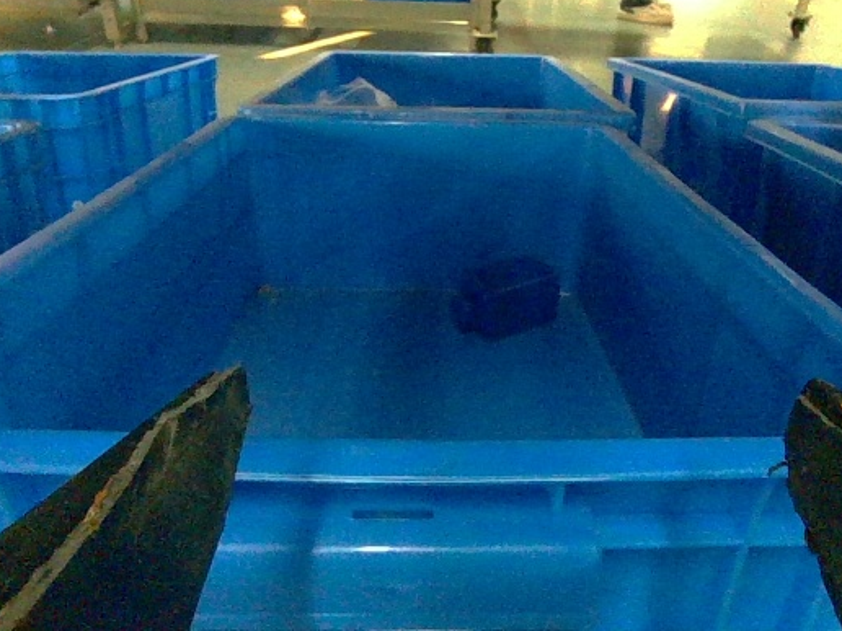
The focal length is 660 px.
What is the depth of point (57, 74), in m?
0.969
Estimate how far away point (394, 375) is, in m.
0.482
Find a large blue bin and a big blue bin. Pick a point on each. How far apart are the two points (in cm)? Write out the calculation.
Large blue bin: pixel (439, 476), depth ≈ 15.2 cm
Big blue bin: pixel (505, 85), depth ≈ 99.3 cm
Gap across the image ≈ 31.5 cm
Depth gap = 99.3 - 15.2 = 84.1 cm
Distance = sqrt(gap across the image^2 + depth gap^2) = sqrt(31.5^2 + 84.1^2) = 89.8 cm
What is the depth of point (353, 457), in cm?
15.3
